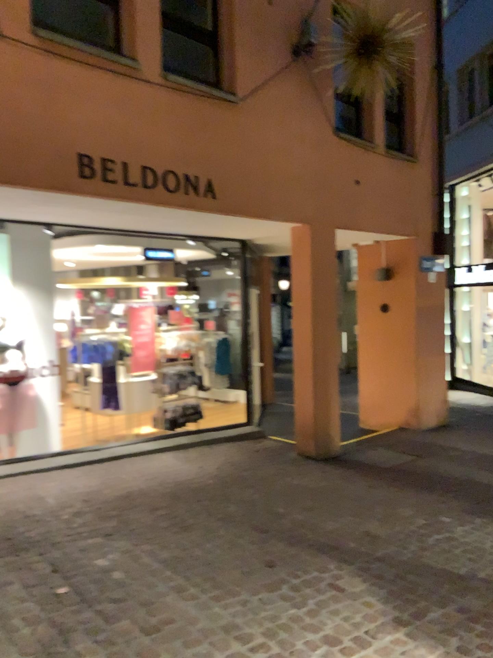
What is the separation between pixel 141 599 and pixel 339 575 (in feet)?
3.82

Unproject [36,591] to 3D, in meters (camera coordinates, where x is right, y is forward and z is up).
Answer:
(-1.10, 2.90, -1.42)

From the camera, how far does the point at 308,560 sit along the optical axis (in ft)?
11.3

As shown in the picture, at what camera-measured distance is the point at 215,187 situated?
4.88 m

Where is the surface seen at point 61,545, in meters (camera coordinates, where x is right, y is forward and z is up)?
(-1.16, 3.48, -1.41)

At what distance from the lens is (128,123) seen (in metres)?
4.27

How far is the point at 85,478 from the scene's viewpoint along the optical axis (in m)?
4.91

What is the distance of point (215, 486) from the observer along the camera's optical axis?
4.88 metres

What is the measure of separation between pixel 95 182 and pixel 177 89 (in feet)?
3.95

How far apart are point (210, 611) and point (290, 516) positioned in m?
1.51

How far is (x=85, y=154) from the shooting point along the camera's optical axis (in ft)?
13.1

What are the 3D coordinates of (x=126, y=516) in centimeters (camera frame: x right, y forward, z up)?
(-87, 402, -142)

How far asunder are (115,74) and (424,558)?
4.08 metres

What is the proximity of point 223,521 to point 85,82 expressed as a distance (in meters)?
3.35

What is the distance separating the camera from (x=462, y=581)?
3.29 meters

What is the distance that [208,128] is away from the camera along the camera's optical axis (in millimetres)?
4875

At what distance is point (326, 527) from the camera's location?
159 inches
